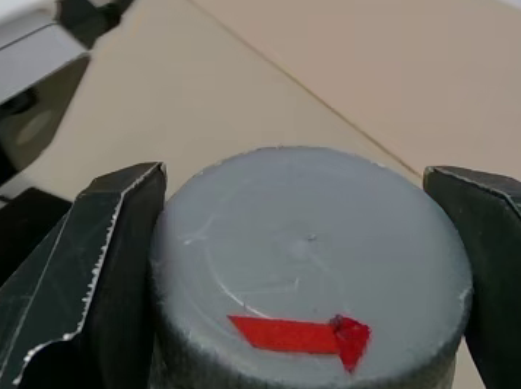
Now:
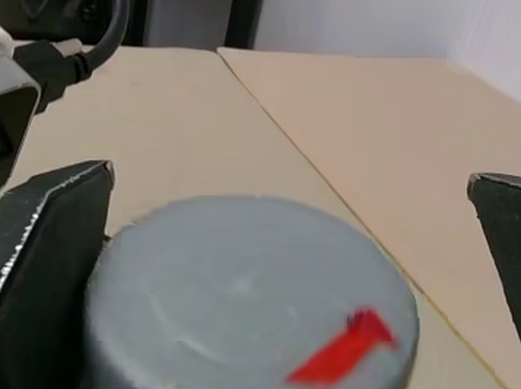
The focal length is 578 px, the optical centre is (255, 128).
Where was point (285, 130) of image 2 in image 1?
[244, 40]
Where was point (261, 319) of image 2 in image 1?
moved
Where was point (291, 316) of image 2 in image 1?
moved
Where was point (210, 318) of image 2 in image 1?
moved
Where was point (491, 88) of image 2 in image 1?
out of view
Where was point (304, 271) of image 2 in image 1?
moved
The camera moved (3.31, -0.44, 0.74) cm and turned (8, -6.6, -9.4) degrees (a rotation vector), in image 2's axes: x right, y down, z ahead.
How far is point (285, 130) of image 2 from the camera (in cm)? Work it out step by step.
In image 1: (244, 40)
Lens distortion: small
Without the rotation = (244, 40) rotated by (-8, 6.6, 9.4) degrees = (318, 126)
Disparity in x = 318 - 285 = 33 px
Pixels from centre = 318 - 255 = 63 px
Depth = (focal length × move right - pixels from centre × move ahead) / disparity = (578 × 3.31 - 63 × 0.74) / 33 = (1913.18 - 46.62) / 33 = 1866.56 / 33 = 56.6 cm
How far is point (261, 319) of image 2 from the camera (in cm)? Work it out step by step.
In image 1: it moved, so can't triangulate
Estimated depth ≈ 7.1 cm
